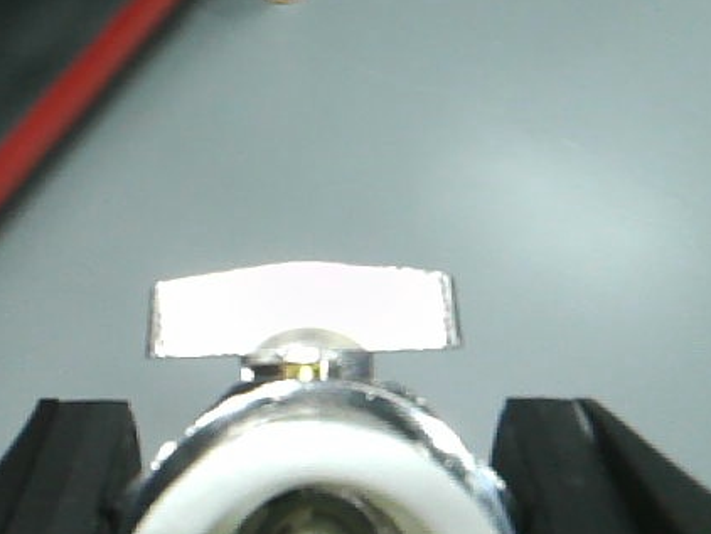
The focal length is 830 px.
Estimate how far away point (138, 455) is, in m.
0.135
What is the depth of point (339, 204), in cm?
132.2
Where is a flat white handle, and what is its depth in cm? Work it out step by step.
Pixel: (302, 309)
Endpoints: (151, 312), (454, 304)
Size in pixels = sqrt((454 - 151)**2 + (312 - 304)**2) = 303 px
Real size ~ 8.2 cm
Distance from the camera = focal length * real size / size in pixels = 830 * 8.2 / 303 = 22.5 cm
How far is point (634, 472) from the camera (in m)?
0.110
